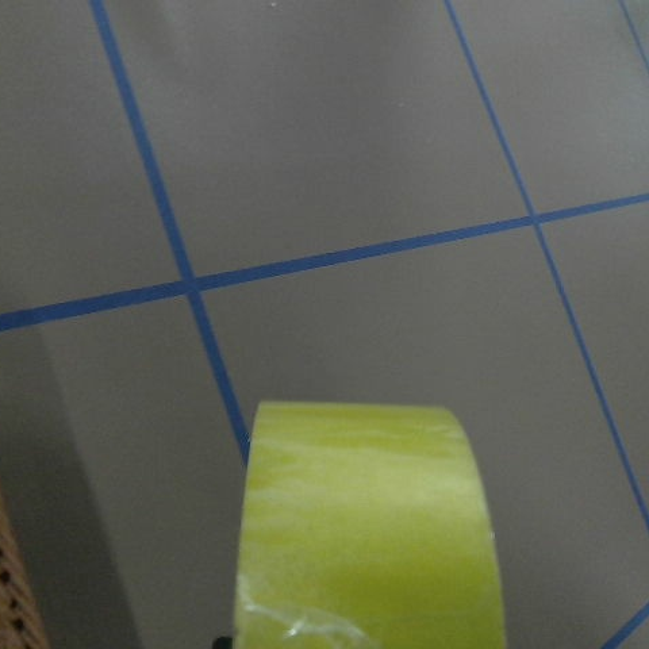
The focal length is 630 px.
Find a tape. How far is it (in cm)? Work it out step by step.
Location: (365, 553)
Opposite edges: (242, 525), (490, 525)
Size in pixels = 490 - 242 = 248 px
Actual size: about 5.1 cm
Depth = focal length * actual size / size in pixels = 630 * 5.1 / 248 = 13.0 cm
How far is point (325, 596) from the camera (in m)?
0.12
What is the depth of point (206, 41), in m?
0.49
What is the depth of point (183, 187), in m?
0.45
